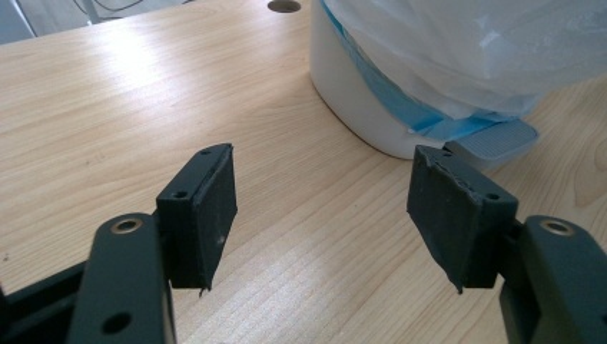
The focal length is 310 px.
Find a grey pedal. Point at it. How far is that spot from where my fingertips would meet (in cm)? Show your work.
Where the fingertips would meet: at (331, 177), depth ~ 11.2 cm
Grey pedal: at (494, 141), depth ~ 23.0 cm
Forward = object depth - fingertip depth = 23.0 - 11.2 = 11.8 cm
Right of the fingertips ~ 13.3 cm
Down from the fingertips ~ -2.5 cm
Distance = sqrt(forward**2 + right**2 + down**2) = sqrt(11.8**2 + 13.3**2 + (-2.5)**2) = 18.0 cm
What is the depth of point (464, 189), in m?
0.080
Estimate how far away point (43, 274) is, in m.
0.182
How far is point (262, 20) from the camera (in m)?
0.413
